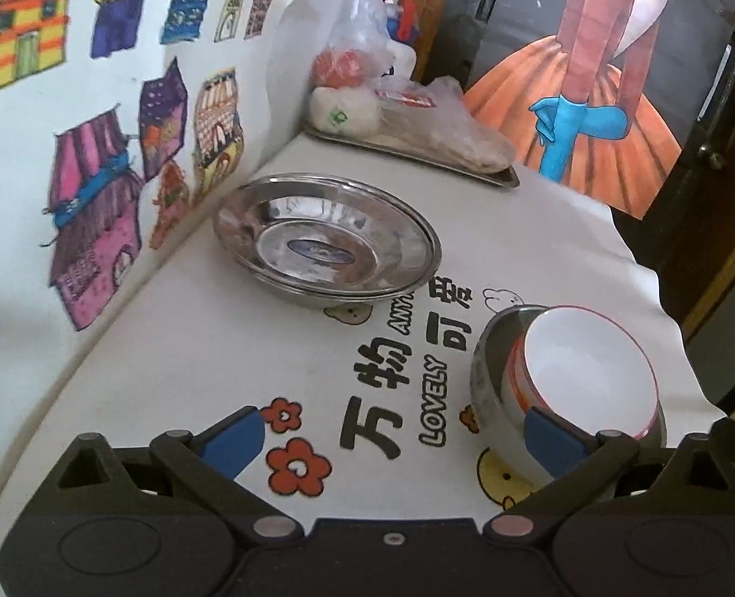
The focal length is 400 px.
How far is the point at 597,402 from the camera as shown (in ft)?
0.563

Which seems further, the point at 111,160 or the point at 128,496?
the point at 111,160

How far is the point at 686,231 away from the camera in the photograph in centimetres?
87.7

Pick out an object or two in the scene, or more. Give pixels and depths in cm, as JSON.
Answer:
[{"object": "white printed tablecloth", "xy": [226, 350], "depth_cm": 21.9}, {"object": "metal tray", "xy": [498, 177], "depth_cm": 51.4}, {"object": "steel bowl", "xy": [490, 372], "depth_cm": 18.6}]

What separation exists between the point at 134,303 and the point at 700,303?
1137 millimetres

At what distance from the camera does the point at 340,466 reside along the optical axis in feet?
0.597

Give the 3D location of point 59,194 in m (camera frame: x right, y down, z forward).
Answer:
(-0.139, -0.048, 0.138)

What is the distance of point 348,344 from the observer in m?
0.245

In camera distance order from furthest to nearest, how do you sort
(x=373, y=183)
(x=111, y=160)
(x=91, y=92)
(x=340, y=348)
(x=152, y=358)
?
(x=373, y=183) > (x=340, y=348) > (x=152, y=358) > (x=111, y=160) > (x=91, y=92)

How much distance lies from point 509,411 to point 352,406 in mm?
83

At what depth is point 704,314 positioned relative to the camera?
774mm

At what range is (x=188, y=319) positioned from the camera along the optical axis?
0.748 feet

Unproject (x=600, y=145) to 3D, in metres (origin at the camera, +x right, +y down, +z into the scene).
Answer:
(0.564, -0.383, 0.824)

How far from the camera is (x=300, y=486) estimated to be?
169 mm

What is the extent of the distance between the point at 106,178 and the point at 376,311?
0.189 metres

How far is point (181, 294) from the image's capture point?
0.791ft

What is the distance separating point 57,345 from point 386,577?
200 mm

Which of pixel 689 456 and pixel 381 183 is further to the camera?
pixel 381 183
